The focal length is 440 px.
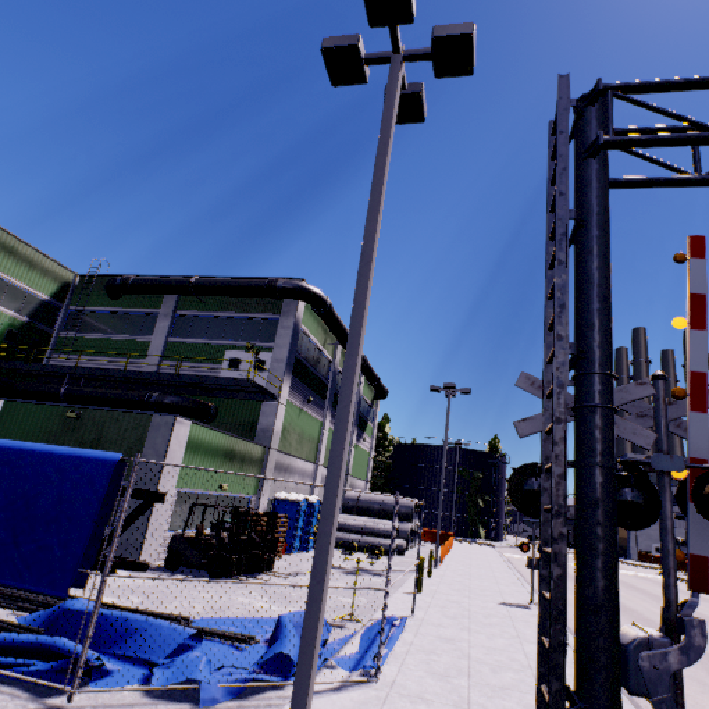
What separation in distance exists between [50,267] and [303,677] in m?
32.2

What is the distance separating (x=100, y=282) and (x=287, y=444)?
1676 centimetres

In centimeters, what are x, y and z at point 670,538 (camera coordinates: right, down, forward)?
(420, 245, 554)

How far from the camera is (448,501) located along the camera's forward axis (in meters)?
60.1

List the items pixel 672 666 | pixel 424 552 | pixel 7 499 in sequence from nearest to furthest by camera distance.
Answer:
1. pixel 672 666
2. pixel 7 499
3. pixel 424 552

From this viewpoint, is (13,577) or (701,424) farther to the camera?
(13,577)

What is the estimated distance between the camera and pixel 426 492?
61.3 m

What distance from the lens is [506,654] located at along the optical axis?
945cm

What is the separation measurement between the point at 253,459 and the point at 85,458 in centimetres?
1593

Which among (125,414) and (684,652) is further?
(125,414)

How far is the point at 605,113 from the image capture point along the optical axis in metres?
6.33

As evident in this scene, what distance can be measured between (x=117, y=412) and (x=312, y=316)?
14.0 metres

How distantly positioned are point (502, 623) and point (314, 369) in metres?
20.0

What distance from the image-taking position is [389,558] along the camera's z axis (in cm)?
771

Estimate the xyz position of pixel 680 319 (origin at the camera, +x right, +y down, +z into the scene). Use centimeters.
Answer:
(498, -53, 652)

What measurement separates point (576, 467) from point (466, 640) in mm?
7628

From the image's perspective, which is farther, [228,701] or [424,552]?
[424,552]

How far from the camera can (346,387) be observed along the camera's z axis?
5569 millimetres

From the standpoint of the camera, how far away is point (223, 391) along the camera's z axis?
82.7 feet

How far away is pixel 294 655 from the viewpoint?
22.4 feet

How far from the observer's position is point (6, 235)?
88.2 ft

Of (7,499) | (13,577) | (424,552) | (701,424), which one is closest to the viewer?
(701,424)

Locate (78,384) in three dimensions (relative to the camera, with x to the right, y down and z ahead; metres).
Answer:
(-16.51, 1.90, 27.82)
